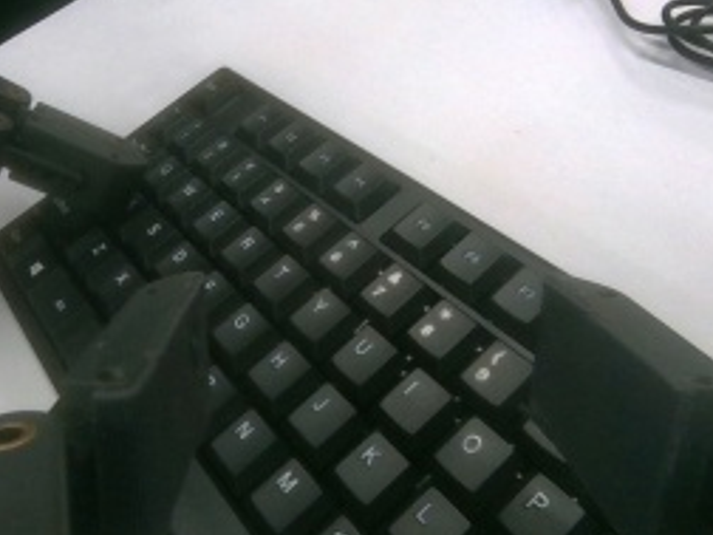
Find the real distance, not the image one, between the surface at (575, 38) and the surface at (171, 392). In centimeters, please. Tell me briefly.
Best guess: 24.3 centimetres.

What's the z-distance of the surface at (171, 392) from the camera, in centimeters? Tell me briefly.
About 7.7 centimetres.

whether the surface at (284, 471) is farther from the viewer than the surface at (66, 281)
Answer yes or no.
No

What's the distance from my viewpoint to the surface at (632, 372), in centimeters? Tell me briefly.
Maybe 7.8 centimetres.

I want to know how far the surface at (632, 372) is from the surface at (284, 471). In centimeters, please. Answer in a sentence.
They're about 9.5 centimetres apart.

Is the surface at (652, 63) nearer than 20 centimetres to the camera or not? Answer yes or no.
No

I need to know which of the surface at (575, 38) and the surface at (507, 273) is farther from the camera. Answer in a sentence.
The surface at (575, 38) is the farther one.

